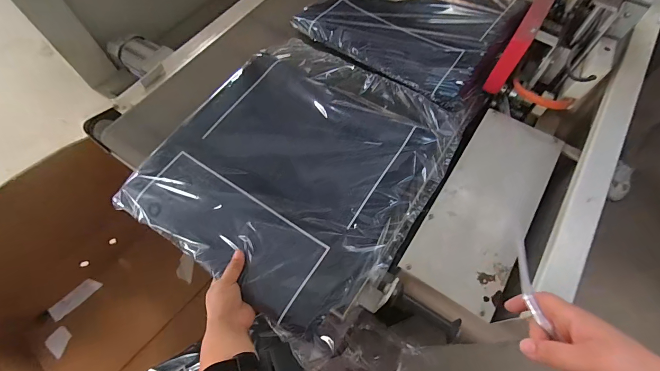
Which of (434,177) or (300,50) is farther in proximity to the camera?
(300,50)

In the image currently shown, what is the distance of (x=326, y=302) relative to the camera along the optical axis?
51.5 cm

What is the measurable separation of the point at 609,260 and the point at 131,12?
2006 millimetres

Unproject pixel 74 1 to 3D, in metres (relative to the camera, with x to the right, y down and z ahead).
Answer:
(-0.617, -0.443, 0.774)

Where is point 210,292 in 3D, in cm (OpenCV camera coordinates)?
(-18.3, 16.3, 49.1)

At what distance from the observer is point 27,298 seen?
0.936 m

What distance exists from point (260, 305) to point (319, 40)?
61.8cm

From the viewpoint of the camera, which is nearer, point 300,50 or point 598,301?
point 300,50

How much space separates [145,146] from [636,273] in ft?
6.015

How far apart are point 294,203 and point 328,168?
9.8cm

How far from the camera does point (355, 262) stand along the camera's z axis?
21.06 inches

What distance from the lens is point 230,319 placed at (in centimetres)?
46.4

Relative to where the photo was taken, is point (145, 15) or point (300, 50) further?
point (145, 15)

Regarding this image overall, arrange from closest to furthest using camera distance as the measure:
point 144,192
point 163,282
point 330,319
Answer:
1. point 330,319
2. point 144,192
3. point 163,282

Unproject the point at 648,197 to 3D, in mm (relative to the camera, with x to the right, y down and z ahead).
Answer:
(1246, 47, 1257)

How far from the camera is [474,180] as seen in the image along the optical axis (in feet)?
1.918

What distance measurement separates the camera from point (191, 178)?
23.47 inches

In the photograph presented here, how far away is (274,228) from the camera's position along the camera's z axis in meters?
0.548

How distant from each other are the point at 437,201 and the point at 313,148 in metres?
0.259

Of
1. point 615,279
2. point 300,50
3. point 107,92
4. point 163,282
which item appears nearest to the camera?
point 300,50

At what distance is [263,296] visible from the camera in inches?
19.99

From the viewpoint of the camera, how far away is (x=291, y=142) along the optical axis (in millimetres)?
650

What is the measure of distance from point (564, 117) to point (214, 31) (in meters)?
0.938
